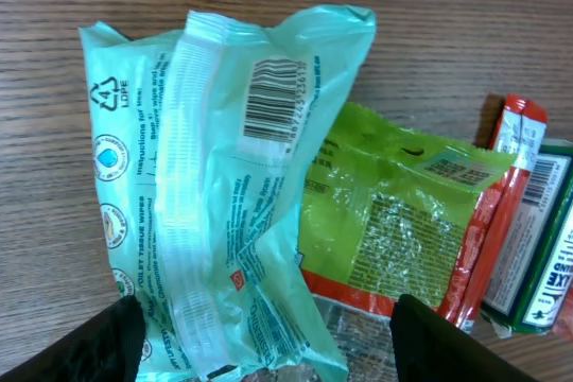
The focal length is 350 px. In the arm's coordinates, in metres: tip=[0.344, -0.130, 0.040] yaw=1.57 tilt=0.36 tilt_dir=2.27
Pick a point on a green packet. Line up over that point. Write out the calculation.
Green packet: pixel (560, 208)
Going straight down, the gripper lands at: (261, 302)
Error right in the picture ≈ 0.159 m
Error up in the picture ≈ 0.009 m
Picture right, in the arm's axes = (cos(yaw), sin(yaw)) = (cos(1.57), sin(1.57)) = (0.001, 1.000)
Picture up, in the arm's axes = (-sin(yaw), cos(yaw)) = (-1.000, 0.001)
Move = error right × picture right + error up × picture up = 0.159 × (0.001, 1.000) + 0.009 × (-1.000, 0.001) = (-0.009, 0.159) m
Target = tip + move = (0.344, -0.130) + (-0.009, 0.159) = (0.335, 0.029) m
Distance to move = √((-0.009)² + 0.159²) = 0.159 m
Lined up before the move (within 0.02 m)? 0.159 ≥ 0.02, so no
